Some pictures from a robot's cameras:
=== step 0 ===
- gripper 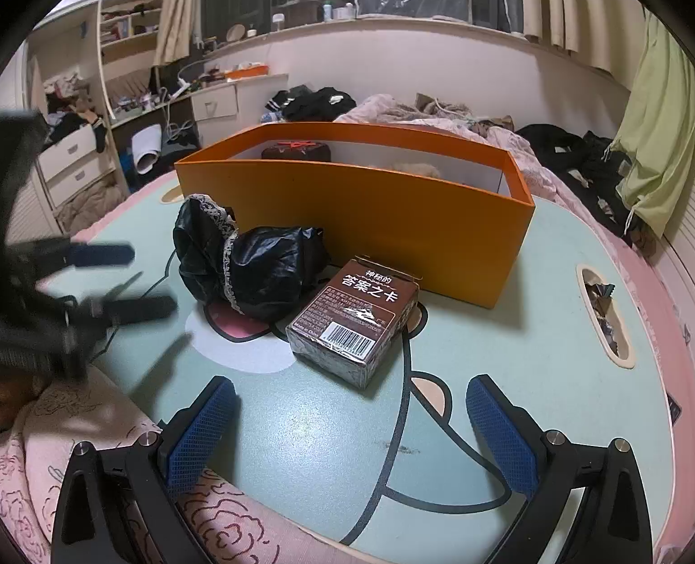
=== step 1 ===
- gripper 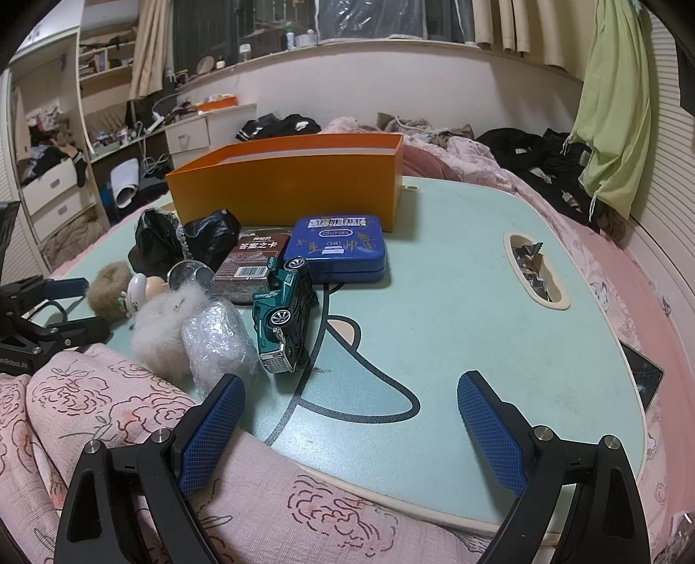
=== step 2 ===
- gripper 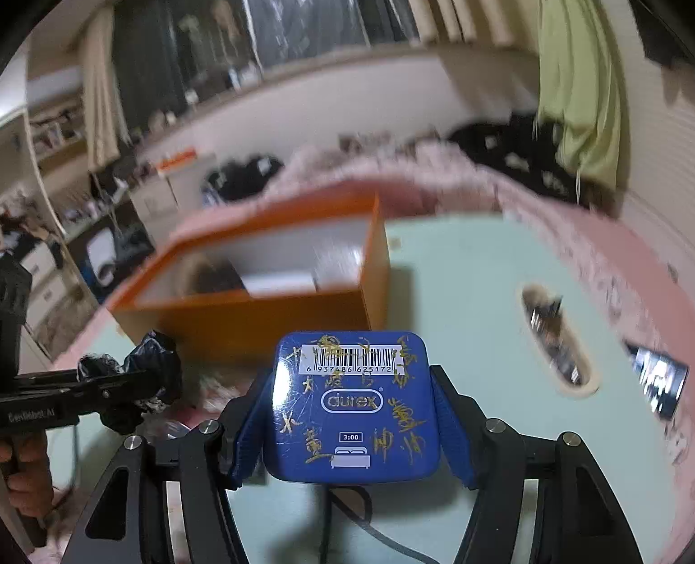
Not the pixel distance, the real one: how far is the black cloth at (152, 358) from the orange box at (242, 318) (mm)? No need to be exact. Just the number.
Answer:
77
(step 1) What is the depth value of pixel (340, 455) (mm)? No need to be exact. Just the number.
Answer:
100
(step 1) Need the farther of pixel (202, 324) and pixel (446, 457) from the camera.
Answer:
pixel (202, 324)
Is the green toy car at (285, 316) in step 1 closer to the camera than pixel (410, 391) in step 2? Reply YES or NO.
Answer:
NO.
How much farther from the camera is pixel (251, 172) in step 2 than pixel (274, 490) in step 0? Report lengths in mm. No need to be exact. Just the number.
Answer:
1173
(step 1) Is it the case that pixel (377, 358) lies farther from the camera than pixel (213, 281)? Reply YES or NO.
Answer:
NO.
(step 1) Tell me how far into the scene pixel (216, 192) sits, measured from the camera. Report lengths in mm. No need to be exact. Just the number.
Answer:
243
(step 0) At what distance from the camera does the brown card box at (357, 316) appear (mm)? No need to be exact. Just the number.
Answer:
125
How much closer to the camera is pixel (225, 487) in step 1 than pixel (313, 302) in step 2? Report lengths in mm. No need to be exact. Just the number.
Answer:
76
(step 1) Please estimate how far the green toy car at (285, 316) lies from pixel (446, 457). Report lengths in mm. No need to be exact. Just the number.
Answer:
97
